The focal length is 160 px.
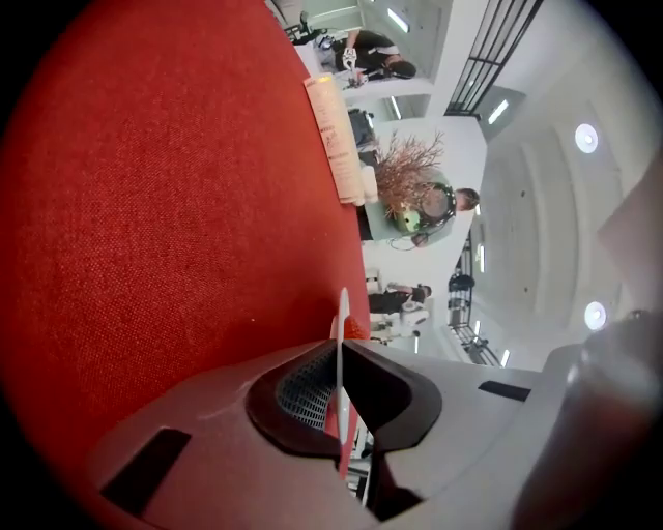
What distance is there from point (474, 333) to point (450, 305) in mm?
1589

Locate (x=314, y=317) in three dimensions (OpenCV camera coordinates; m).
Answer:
(-0.019, 0.049, 0.138)

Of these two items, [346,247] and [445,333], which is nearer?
[346,247]

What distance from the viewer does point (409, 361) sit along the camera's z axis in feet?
0.216

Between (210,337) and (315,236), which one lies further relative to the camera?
(315,236)

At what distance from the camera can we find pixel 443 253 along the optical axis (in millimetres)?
2710

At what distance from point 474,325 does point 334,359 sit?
20.489 feet

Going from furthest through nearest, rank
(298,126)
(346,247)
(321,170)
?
(346,247)
(321,170)
(298,126)

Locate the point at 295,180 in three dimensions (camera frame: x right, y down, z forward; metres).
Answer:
(-0.035, -0.074, 0.127)

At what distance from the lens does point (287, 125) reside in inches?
4.50

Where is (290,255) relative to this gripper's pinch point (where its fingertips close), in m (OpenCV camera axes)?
(-0.041, -0.060, 0.002)

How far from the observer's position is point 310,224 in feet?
0.490

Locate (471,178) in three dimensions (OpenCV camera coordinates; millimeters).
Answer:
(2740, -1716, 2316)

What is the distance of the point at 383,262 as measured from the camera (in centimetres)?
293.4

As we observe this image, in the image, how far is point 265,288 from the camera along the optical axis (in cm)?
8.3

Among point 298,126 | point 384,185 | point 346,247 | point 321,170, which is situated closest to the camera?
point 298,126

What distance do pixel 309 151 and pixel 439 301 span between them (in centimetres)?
493.9

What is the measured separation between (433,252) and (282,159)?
10.748 ft

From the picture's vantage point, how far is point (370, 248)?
293.4 cm

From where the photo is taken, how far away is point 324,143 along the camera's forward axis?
0.213 meters

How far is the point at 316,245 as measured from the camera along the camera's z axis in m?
0.159

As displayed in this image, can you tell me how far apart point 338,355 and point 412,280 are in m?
3.223

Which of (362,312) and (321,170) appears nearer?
(321,170)

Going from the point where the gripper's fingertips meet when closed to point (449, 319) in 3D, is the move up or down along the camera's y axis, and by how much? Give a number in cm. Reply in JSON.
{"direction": "down", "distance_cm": 163.9}

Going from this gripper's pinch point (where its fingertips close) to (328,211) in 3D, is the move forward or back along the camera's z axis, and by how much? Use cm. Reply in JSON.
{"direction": "forward", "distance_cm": 10.4}

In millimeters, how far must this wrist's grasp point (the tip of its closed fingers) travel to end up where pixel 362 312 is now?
314

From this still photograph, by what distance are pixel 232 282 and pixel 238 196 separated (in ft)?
0.140
